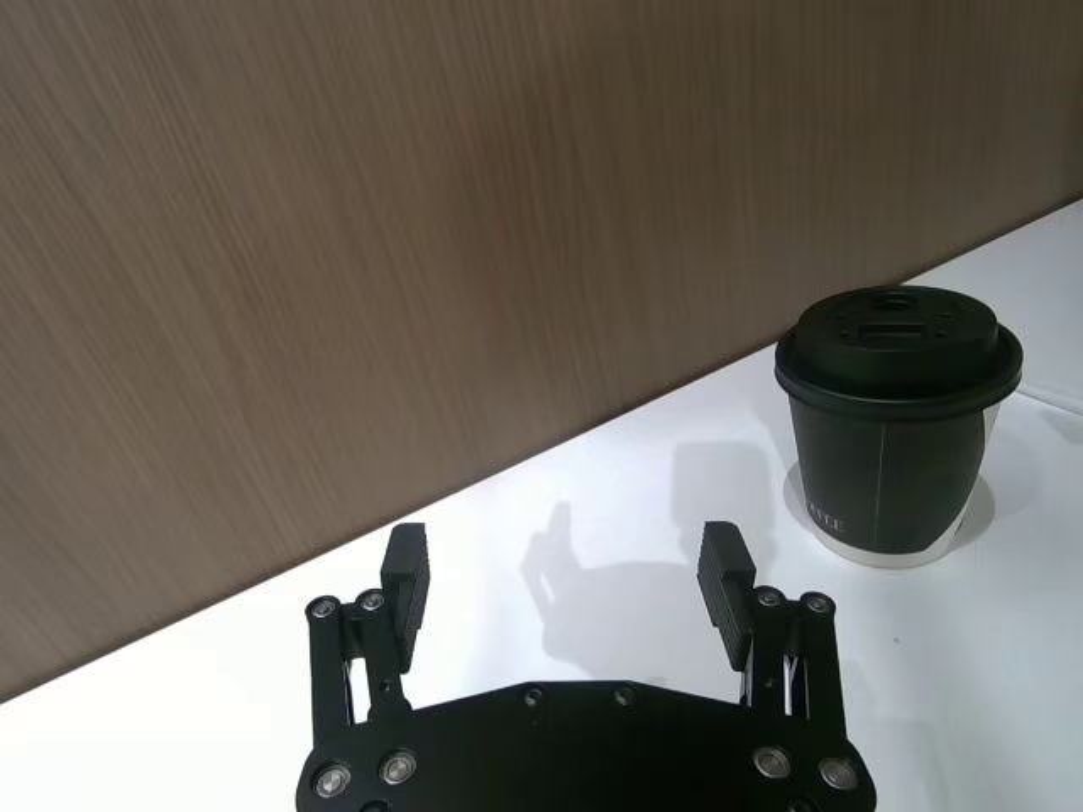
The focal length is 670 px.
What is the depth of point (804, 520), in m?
0.32
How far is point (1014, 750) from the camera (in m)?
0.21
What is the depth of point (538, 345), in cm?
40.3
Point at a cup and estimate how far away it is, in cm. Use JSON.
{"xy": [897, 425], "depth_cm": 24.2}
